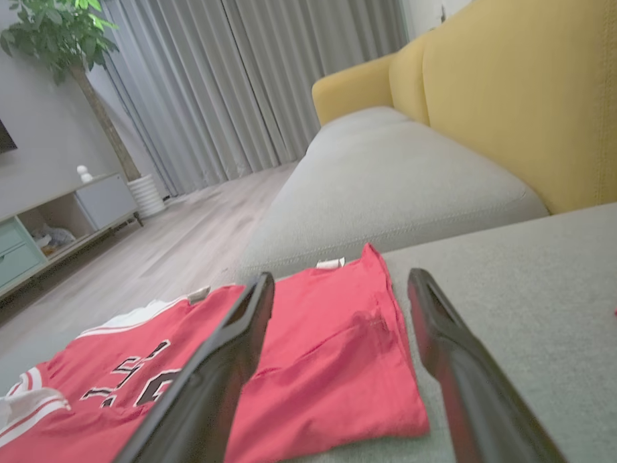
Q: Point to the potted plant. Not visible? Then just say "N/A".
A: (x=53, y=33)
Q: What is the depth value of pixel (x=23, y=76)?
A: The distance from the camera to pixel (x=23, y=76) is 267.7 cm.
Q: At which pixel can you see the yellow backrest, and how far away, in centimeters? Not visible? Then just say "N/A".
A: (x=577, y=88), 41.7 cm
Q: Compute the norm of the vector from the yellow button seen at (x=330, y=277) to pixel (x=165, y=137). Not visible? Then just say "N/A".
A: N/A
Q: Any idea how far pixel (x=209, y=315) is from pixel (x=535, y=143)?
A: The straight-line distance between pixel (x=209, y=315) and pixel (x=535, y=143) is 57.0 cm.
